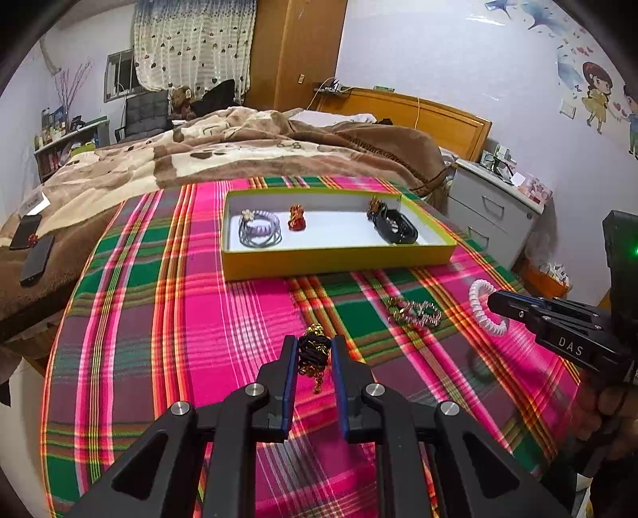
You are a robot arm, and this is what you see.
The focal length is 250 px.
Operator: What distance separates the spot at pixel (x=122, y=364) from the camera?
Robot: approx. 0.136 m
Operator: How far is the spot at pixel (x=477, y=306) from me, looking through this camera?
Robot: approx. 0.163 m
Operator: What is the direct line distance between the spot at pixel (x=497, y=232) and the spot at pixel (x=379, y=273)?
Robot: approx. 0.811 m
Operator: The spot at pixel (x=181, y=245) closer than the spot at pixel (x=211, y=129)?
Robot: yes
